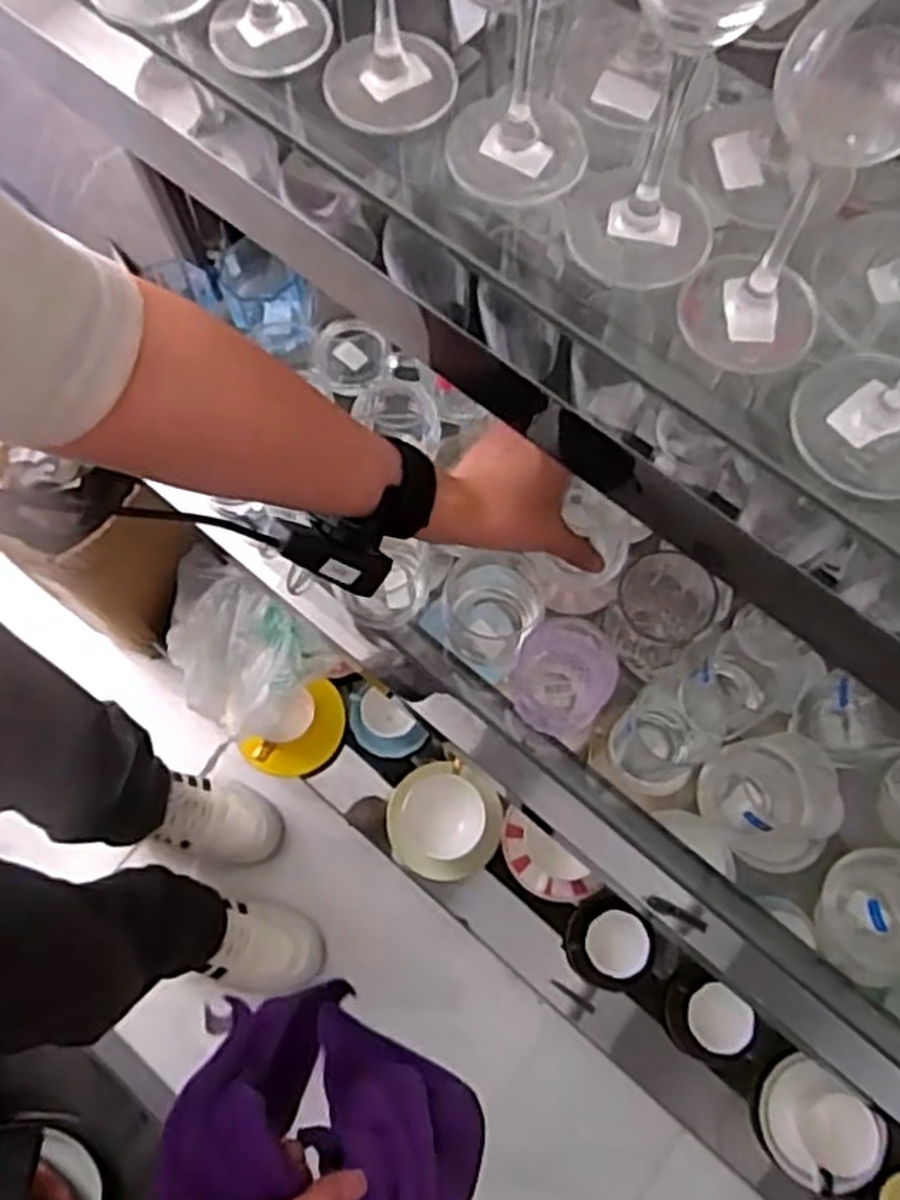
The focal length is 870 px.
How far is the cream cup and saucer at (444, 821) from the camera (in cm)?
110.8
